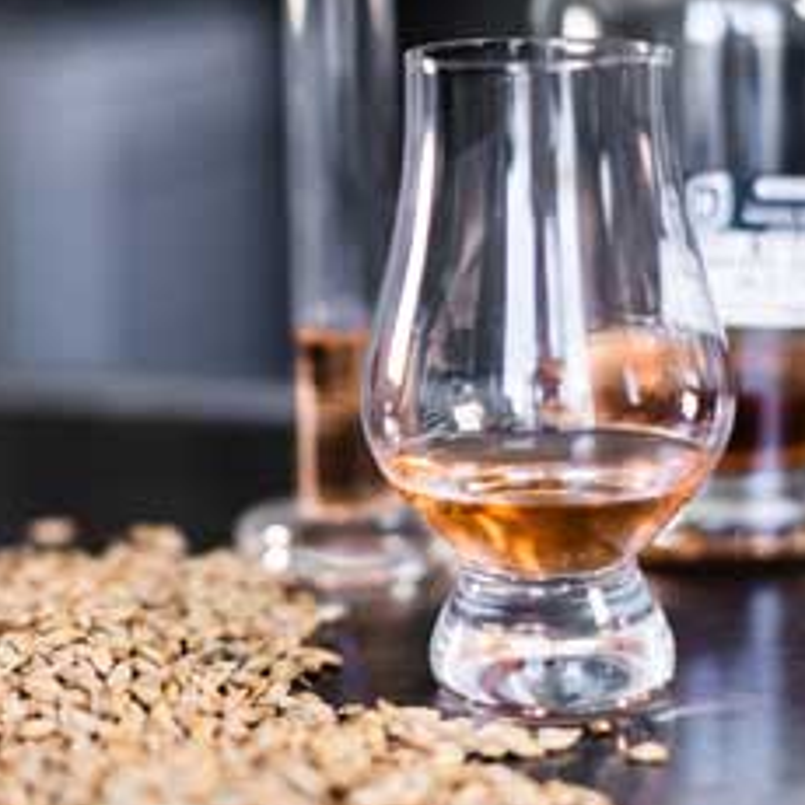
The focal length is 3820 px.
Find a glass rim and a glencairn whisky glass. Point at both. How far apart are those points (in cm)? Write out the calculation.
Glass rim: at (537, 54), depth ≈ 67.2 cm
Glencairn whisky glass: at (547, 362), depth ≈ 66.5 cm
Gap across the image ≈ 5.4 cm
Depth gap = 67.2 − 66.5 = 0.7 cm
Distance = √(gap across the image² + depth gap²) = √(5.4² + 0.7²) = 5.4 cm
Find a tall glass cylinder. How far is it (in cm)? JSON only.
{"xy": [337, 204], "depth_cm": 76.3}
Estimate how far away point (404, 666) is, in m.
0.69
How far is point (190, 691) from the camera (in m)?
0.67
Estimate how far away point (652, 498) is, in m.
0.66
